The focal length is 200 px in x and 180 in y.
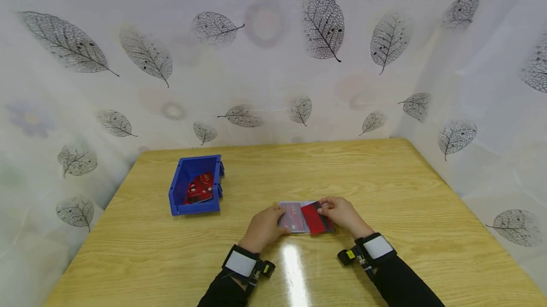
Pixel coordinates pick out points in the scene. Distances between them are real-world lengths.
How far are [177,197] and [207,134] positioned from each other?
0.255 meters

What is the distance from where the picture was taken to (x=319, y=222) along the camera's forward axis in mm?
501

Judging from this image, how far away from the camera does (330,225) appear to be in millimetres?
496

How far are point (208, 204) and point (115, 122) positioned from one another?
16.07 inches

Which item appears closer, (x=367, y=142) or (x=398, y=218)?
(x=398, y=218)

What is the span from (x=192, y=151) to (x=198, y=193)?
0.218m

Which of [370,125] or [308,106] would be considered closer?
[308,106]

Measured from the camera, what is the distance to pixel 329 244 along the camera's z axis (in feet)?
1.568

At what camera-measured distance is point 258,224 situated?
439mm

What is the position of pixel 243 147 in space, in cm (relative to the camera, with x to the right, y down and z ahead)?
(-11.3, -2.2, 73.4)

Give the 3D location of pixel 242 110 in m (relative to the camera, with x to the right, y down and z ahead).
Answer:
(-0.099, -0.148, 0.626)

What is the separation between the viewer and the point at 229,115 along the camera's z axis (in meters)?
0.637

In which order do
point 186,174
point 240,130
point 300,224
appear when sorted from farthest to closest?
point 240,130
point 186,174
point 300,224

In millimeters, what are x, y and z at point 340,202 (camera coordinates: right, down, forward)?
(156, 129, 472)

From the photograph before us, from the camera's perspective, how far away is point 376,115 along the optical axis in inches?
26.41

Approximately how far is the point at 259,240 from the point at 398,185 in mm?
454

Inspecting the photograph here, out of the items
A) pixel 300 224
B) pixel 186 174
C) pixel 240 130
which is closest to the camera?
pixel 300 224

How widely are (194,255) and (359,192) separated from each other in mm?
470

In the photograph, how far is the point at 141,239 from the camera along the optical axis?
499 mm

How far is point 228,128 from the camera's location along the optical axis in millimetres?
682

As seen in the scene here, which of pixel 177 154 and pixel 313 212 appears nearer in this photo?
pixel 313 212

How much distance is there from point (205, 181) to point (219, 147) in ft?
0.564

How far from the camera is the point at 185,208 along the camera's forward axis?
52.5 cm
